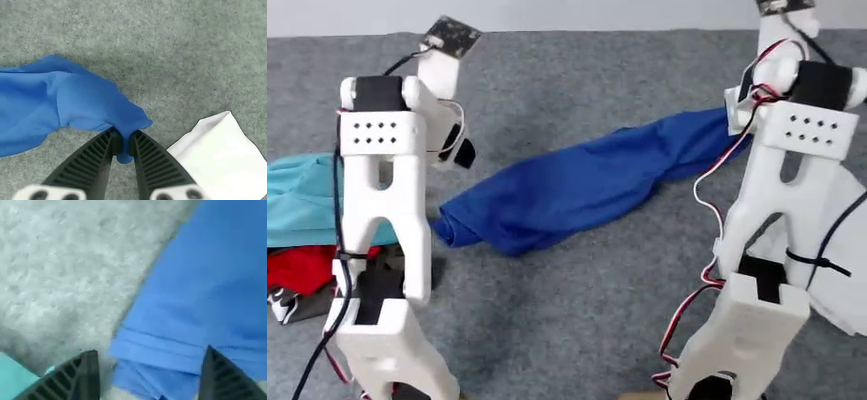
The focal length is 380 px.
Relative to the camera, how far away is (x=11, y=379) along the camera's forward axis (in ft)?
0.738

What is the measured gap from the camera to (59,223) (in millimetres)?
238

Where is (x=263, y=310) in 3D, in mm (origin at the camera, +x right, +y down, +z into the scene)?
(76, 6, 225)

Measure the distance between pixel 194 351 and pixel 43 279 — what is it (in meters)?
0.106

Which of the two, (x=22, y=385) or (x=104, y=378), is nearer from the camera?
(x=22, y=385)

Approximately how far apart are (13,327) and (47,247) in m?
0.058

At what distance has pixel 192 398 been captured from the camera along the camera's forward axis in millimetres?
241

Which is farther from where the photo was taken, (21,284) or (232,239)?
(21,284)

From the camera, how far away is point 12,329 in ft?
0.820

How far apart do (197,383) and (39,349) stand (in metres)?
0.105

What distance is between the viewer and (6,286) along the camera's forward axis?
0.809 feet

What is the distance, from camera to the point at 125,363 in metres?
0.245

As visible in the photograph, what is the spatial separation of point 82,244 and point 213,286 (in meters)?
0.084

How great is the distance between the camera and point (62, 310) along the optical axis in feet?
0.805

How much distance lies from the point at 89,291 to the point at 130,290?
0.026m

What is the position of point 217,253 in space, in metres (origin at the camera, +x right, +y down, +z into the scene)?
(0.049, -0.027, 0.224)

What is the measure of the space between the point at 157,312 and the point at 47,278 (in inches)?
2.92

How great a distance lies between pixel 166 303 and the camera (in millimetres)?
233

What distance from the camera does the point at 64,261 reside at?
0.241 m

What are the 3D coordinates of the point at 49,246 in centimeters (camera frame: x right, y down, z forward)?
(-5.3, -3.4, 24.0)
